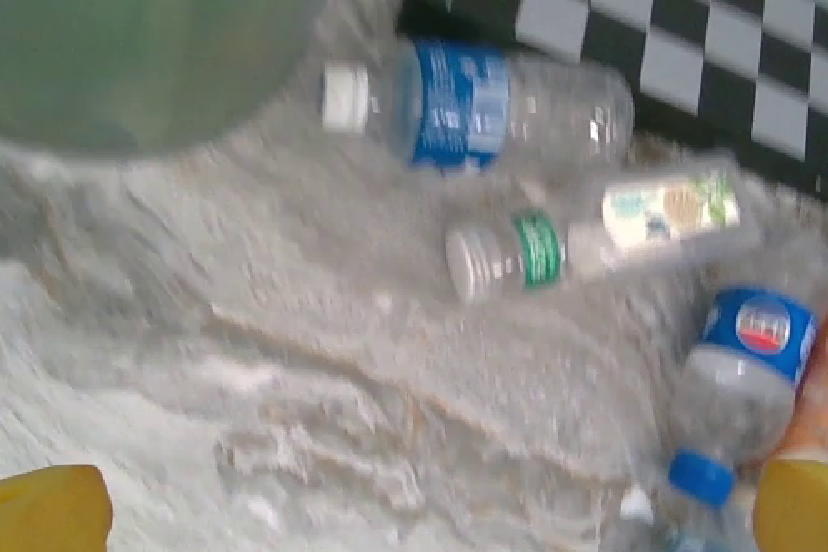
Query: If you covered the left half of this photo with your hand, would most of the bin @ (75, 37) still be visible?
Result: No.
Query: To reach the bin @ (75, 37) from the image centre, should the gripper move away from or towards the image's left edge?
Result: Towards.
